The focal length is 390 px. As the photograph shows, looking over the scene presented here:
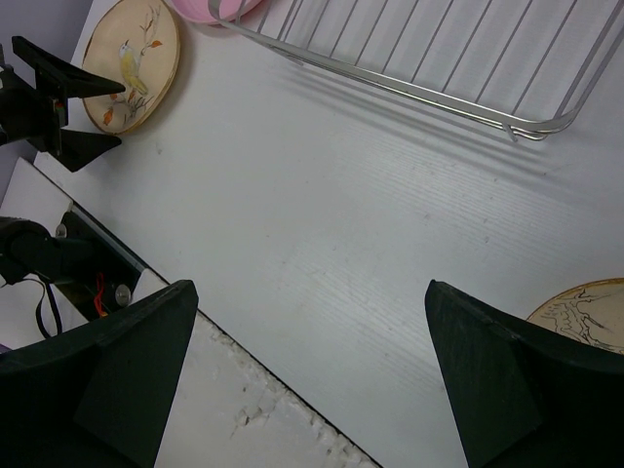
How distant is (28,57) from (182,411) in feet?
1.48

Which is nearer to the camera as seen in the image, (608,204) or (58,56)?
(608,204)

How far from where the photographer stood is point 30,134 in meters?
0.45

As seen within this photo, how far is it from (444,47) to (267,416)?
0.40 meters

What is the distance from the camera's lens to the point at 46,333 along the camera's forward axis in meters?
0.59

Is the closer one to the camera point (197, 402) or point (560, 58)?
point (560, 58)

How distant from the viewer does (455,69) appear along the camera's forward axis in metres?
0.34

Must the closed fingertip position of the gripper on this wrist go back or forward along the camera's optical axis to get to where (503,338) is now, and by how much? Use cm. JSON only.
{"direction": "back", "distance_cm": 6.3}

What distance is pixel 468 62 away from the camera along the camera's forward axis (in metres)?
0.33

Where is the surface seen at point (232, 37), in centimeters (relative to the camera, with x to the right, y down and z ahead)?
(-9.3, -23.9, 46.8)

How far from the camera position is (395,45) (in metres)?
0.37

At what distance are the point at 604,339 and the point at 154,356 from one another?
0.30 metres

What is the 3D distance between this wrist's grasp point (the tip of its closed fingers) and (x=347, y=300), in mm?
228

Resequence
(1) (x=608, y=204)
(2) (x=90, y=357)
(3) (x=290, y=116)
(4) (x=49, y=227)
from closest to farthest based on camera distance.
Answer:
(2) (x=90, y=357)
(1) (x=608, y=204)
(3) (x=290, y=116)
(4) (x=49, y=227)

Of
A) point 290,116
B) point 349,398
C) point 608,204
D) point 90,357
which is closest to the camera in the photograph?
point 90,357

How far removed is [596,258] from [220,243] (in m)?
0.36

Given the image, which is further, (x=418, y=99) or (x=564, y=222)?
(x=418, y=99)

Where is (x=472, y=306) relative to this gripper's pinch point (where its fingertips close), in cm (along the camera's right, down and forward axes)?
(4.6, 0.0, -4.1)

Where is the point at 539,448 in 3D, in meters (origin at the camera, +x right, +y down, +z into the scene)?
(0.044, 0.041, 0.073)

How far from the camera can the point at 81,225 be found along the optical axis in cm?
56.8

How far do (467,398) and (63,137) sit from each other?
56.2 cm

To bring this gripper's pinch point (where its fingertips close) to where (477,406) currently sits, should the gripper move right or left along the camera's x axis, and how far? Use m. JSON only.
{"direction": "right", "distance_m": 0.044}

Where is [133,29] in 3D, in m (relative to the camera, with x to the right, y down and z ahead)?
(-0.251, -0.290, 0.543)

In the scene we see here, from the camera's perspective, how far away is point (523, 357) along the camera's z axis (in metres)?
0.08

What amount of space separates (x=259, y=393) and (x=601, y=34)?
438mm

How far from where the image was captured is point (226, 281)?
440mm

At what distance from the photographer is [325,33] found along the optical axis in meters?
0.41
